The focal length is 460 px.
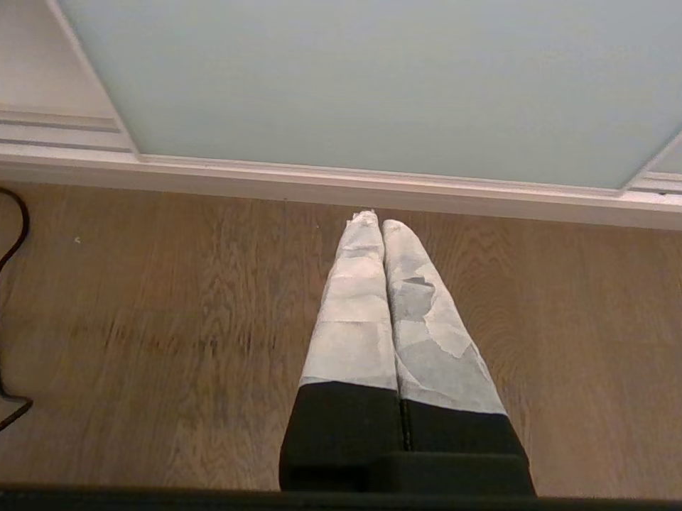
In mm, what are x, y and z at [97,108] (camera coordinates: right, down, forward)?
(-437, -265, 814)

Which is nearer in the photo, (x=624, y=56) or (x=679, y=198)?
(x=624, y=56)

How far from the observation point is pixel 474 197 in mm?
807

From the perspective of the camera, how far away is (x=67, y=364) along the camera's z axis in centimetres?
69.3

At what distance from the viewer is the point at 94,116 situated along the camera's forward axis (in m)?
0.81

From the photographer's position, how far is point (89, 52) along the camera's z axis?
22.72 inches

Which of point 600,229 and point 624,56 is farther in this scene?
point 600,229

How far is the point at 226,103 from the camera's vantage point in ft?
2.13

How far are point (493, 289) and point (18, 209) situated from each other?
0.85m

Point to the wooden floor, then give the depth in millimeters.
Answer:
[163, 320], 733 millimeters

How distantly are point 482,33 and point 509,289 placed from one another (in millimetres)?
437

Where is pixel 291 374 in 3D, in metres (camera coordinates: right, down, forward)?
(-0.075, 0.180, 0.694)

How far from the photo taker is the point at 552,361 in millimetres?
750

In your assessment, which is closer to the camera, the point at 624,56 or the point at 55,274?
the point at 624,56

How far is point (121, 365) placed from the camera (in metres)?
0.70

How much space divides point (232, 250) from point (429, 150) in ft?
1.21

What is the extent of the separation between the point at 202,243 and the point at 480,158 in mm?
486

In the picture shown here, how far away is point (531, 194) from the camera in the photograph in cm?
78.7
